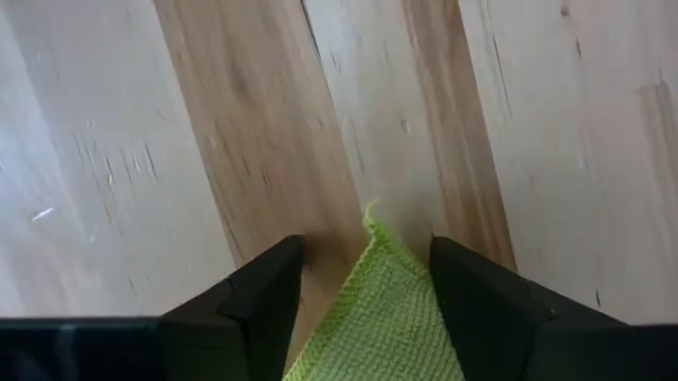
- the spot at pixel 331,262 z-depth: 4.3 inches
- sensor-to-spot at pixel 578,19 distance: 4.0 inches
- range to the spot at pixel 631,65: 4.1 inches
